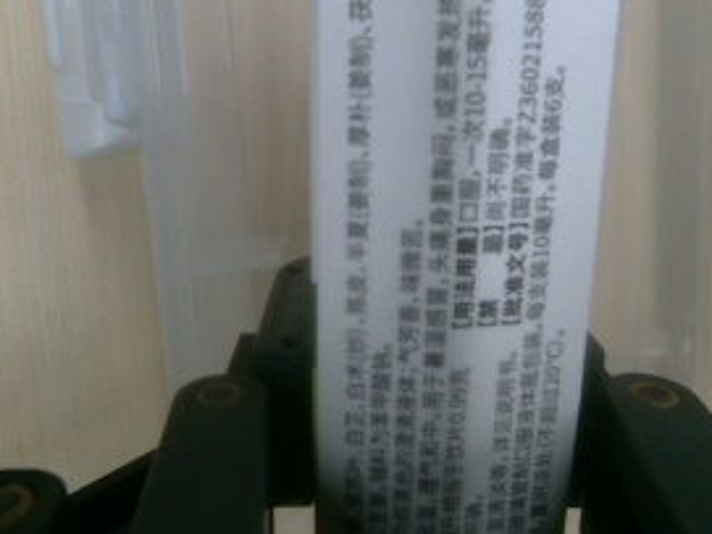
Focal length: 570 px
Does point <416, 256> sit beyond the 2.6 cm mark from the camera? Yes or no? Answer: Yes
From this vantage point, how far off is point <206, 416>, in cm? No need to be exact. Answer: 7 cm from the camera.
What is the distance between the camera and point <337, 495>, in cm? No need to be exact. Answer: Roughly 7 cm from the viewpoint.
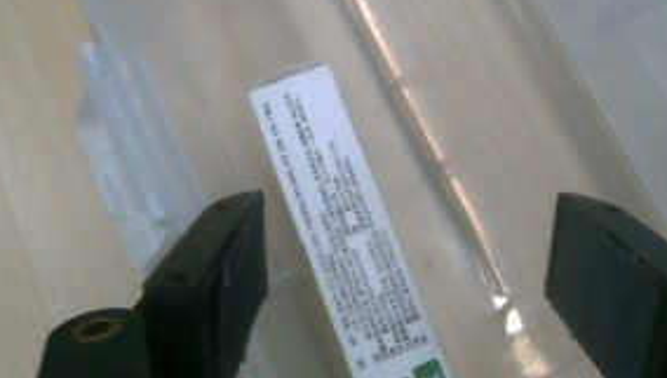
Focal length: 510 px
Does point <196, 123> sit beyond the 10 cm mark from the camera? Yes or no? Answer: Yes
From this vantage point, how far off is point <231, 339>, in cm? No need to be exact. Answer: 8 cm from the camera.
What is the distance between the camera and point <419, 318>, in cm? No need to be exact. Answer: Roughly 15 cm from the viewpoint.
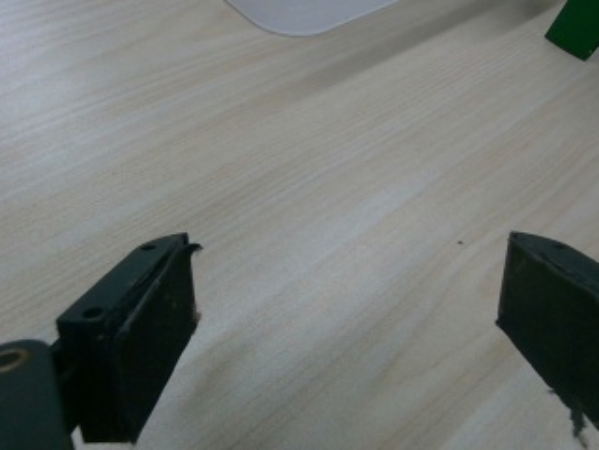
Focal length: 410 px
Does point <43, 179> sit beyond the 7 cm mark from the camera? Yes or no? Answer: Yes
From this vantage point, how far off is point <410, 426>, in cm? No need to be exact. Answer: 11 cm from the camera.
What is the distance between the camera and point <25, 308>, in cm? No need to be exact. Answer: Roughly 13 cm from the viewpoint.
